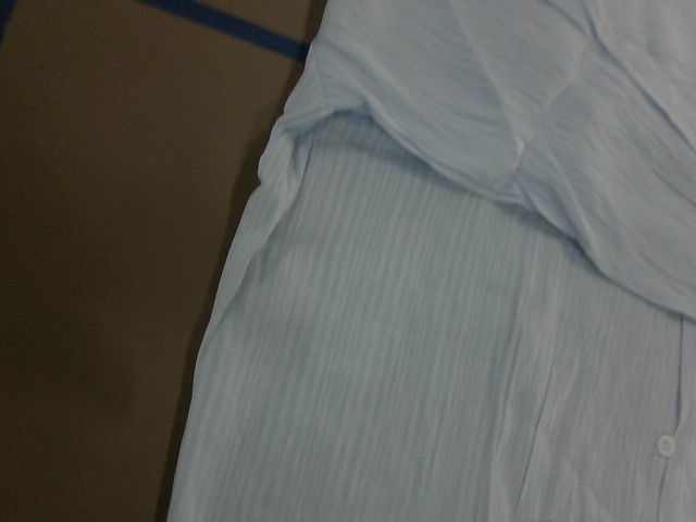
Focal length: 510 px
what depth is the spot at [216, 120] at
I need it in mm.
217 mm
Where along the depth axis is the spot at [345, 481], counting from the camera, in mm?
222 mm
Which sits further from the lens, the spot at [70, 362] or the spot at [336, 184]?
the spot at [336, 184]
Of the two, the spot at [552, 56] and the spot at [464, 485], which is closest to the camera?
the spot at [464, 485]
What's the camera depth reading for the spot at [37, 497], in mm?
184 mm
